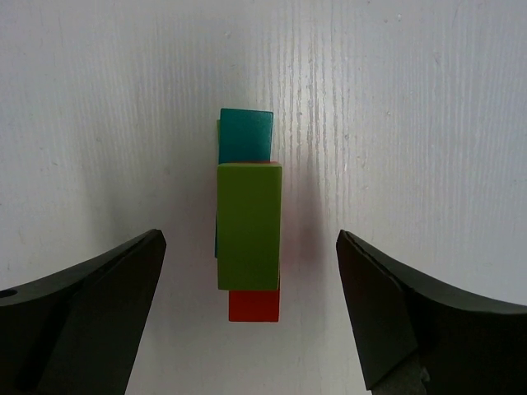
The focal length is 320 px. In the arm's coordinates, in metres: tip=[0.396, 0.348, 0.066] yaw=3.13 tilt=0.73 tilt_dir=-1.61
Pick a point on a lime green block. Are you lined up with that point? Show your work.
Lime green block: pixel (249, 187)
Where the gripper would land if lowered vertically: (250, 238)
Offset right in the picture ≈ 0.001 m
Offset up in the picture ≈ 0.027 m
Picture right, in the arm's axes = (cos(yaw), sin(yaw)) = (cos(3.13), sin(3.13)) = (-1.000, 0.012)
Picture up, in the arm's axes = (-sin(yaw), cos(yaw)) = (-0.012, -1.000)
Move = offset right × picture right + offset up × picture up = 0.001 × (-1.000, 0.012) + 0.027 × (-0.012, -1.000) = (-0.001, -0.027) m
Target = tip + move = (0.396, 0.348) + (-0.001, -0.027) = (0.395, 0.321) m
Length of the move = √((-0.001)² + (-0.027)²) = 0.027 m
Lined up (within 0.02 m)? 0.027 ≥ 0.02, so no
